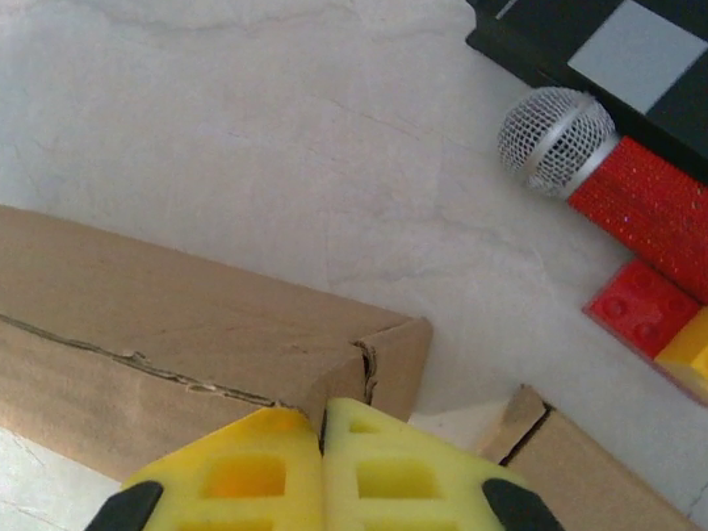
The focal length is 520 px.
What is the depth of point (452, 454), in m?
0.070
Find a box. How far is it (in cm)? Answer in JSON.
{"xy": [603, 505], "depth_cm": 19.2}
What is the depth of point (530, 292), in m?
0.261
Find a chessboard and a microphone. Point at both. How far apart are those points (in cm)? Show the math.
Chessboard: at (615, 7), depth ≈ 23.4 cm
Microphone: at (560, 143), depth ≈ 22.3 cm
Difference across the image ≈ 7.1 cm
Depth difference = 23.4 − 22.3 = 1.1 cm
Total distance = √(difference across the image² + depth difference²) = √(7.1² + 1.1²) = 7.2 cm
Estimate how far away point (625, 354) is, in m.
0.244
